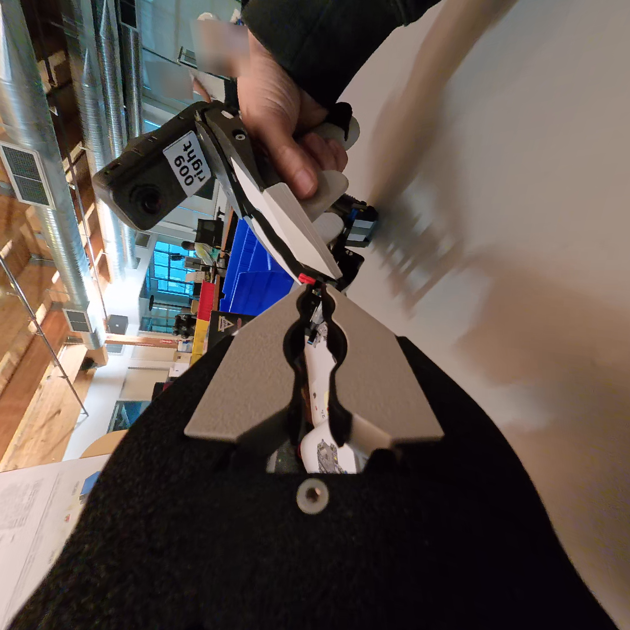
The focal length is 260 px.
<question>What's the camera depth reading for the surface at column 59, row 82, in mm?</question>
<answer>approx. 3753 millimetres</answer>
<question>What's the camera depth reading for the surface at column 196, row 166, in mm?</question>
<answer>approx. 215 millimetres</answer>
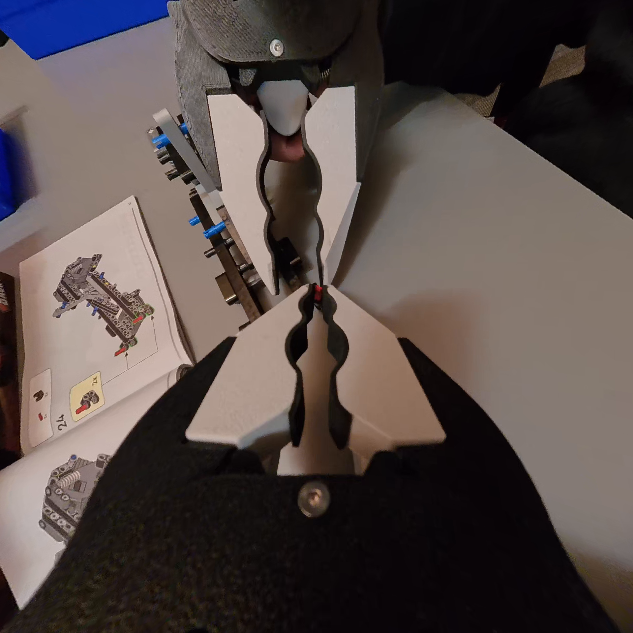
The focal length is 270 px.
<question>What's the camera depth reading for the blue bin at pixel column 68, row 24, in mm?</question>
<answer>approx. 407 millimetres</answer>
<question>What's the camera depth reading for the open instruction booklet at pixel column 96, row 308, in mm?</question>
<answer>approx. 218 millimetres</answer>
